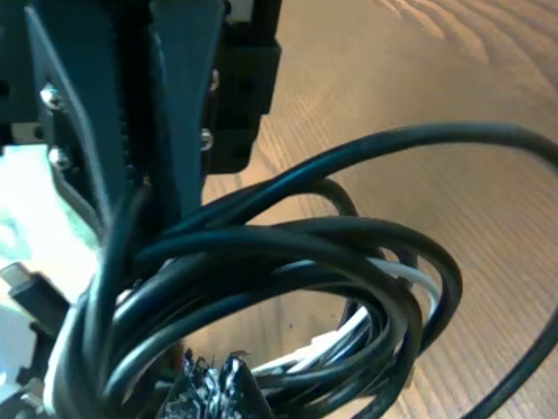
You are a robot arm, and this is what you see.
Checking pixel (407, 85) against pixel (419, 194), the farther from the camera turns out to be pixel (407, 85).
Looking at pixel (186, 269) and pixel (85, 32), the one further back is pixel (85, 32).
Relative to the camera, pixel (519, 247) sits at a depth of 0.299 metres.
The z-distance from the camera to pixel (546, 0) is 0.367 metres.
Pixel (127, 22) is at a depth of 0.138 metres.
The straight-line distance between pixel (186, 269) and pixel (407, 85) is 0.381 metres.
